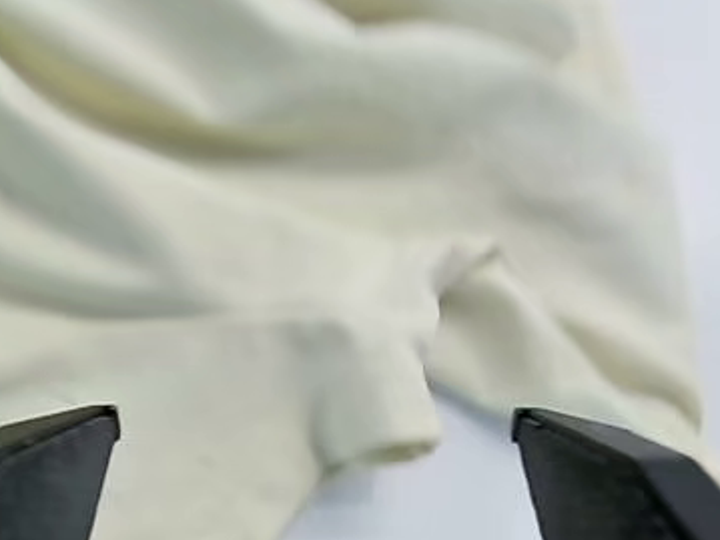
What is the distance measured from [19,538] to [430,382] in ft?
0.447

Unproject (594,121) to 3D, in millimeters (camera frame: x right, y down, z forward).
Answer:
(91, -56, 259)

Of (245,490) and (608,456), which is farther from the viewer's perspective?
(245,490)

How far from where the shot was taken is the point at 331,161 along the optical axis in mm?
194

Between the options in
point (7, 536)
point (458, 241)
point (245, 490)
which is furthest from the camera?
point (458, 241)

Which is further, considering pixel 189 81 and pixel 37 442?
pixel 189 81

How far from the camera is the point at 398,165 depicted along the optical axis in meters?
0.205

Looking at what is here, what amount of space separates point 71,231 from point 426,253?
0.103 m

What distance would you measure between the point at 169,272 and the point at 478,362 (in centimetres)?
10.2

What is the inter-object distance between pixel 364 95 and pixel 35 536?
0.511 feet

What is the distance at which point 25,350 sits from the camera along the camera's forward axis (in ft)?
0.433

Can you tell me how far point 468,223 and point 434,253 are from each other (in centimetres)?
2.4

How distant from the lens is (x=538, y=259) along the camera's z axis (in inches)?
8.94

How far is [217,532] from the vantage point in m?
0.137

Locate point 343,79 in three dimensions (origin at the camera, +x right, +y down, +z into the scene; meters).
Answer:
(-0.005, -0.054, 0.188)

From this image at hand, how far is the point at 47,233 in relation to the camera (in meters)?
0.139

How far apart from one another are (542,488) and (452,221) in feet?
0.423

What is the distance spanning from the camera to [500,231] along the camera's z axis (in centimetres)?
22.1

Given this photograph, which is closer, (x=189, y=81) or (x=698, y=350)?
(x=189, y=81)

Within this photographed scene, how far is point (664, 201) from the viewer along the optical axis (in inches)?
10.87

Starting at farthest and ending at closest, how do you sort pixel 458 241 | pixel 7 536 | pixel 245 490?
pixel 458 241 > pixel 245 490 > pixel 7 536

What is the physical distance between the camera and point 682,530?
59 millimetres

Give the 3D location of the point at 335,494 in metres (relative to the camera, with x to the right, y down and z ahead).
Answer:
(-0.006, 0.060, 0.156)
